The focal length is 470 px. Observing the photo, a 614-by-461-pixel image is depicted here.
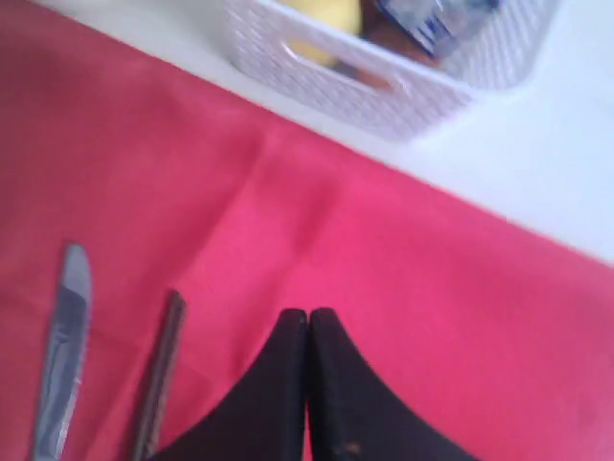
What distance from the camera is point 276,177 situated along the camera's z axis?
9.63 inches

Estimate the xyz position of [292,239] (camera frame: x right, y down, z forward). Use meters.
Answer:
(-0.006, 0.014, 0.241)

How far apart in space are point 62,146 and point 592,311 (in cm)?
28.4

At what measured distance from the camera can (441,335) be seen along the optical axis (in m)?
0.238

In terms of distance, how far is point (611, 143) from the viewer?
0.905 feet

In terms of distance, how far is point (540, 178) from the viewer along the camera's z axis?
0.877ft

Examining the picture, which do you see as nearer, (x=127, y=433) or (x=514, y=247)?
(x=127, y=433)

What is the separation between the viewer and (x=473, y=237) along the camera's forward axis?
24.9 cm

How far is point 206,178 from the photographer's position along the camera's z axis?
0.795 feet

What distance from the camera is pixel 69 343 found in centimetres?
22.4

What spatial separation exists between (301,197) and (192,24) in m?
0.119

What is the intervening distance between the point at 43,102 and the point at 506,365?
269 mm

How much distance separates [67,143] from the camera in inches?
9.52

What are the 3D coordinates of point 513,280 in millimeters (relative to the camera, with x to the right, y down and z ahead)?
(108, 36, 246)

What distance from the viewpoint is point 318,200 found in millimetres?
245

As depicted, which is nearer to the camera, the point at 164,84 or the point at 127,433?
the point at 127,433

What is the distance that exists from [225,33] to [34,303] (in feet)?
0.567

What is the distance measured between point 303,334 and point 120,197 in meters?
0.170

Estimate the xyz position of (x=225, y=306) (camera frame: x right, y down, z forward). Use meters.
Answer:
(-0.039, 0.047, 0.232)

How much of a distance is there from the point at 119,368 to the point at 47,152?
11.3cm
